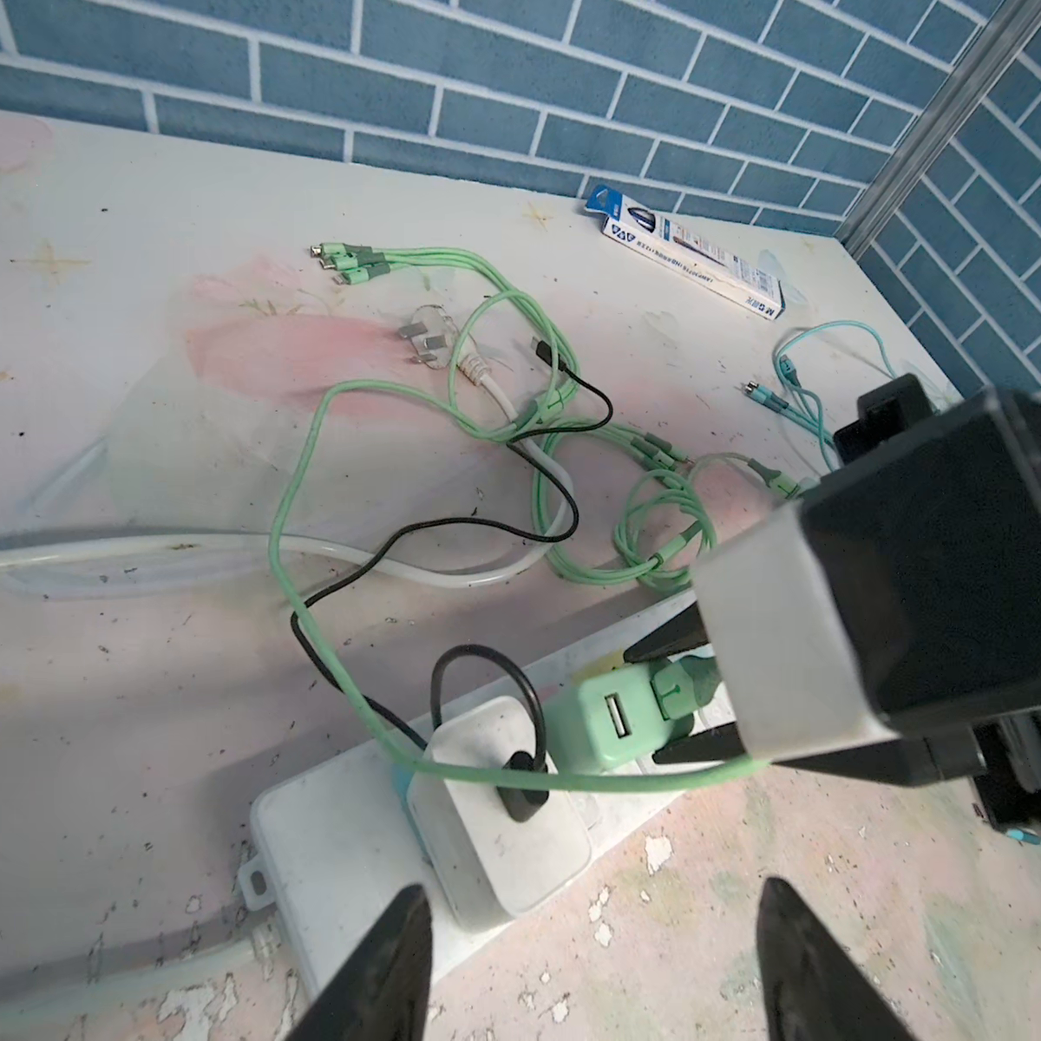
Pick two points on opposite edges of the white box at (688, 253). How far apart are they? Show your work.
Physical size ≈ 20.3 cm
Opposite edges: (587, 200), (783, 303)
Size in pixels = √((783 - 587)² + (303 - 200)²) = 221 px
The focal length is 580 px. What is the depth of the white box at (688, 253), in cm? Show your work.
Depth = focal length · physical size / size in pixels = 580 · 20.3 / 221 = 53.3 cm
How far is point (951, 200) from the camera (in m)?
0.698
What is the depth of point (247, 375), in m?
0.307
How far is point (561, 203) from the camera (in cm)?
51.9
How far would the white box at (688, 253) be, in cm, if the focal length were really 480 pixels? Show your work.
Depth = focal length · physical size / size in pixels = 480 · 20.3 / 221 = 44.1 cm
